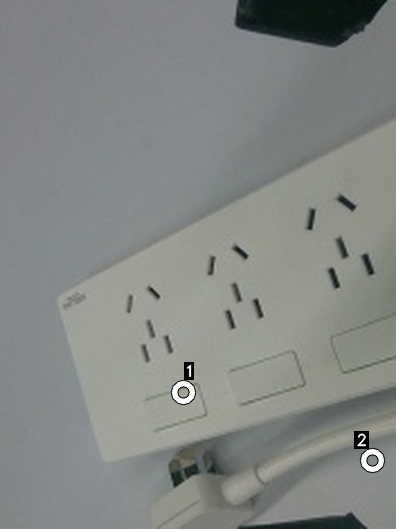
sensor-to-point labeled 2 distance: 18 centimeters
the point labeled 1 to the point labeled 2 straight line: 8 centimeters
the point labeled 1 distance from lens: 20 centimeters
